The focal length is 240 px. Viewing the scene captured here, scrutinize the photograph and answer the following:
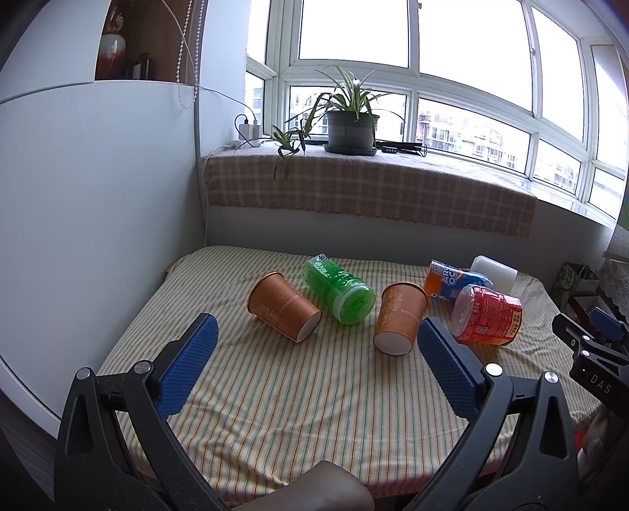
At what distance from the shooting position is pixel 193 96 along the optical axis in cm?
45.7

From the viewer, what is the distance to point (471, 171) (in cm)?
58.8

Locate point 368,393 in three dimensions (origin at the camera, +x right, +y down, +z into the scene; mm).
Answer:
(62, 165, 238)

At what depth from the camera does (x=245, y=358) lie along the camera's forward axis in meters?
0.28

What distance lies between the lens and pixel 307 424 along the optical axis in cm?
20.2

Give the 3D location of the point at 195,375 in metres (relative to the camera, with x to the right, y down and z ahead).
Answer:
(-0.048, 0.050, 0.079)

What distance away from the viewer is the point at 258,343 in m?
0.30

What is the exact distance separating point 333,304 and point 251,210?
1.210 feet

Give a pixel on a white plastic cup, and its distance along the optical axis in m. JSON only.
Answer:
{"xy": [493, 271], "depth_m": 0.356}

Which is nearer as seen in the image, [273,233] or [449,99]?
[273,233]

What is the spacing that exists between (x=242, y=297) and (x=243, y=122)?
596 millimetres

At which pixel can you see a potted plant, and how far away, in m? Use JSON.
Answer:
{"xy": [350, 130], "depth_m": 0.559}

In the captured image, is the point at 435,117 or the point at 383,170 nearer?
the point at 383,170

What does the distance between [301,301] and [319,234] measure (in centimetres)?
31.2

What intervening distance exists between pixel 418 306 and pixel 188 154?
1.918ft

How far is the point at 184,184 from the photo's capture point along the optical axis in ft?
1.69

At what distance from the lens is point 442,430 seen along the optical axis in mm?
183

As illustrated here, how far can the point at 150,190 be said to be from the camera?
0.40m

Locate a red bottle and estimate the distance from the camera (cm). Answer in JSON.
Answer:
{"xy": [488, 315], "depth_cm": 25.3}

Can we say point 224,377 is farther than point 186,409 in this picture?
Yes

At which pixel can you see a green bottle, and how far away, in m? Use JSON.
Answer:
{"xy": [340, 291], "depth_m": 0.321}

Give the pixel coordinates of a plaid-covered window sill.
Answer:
(354, 189)
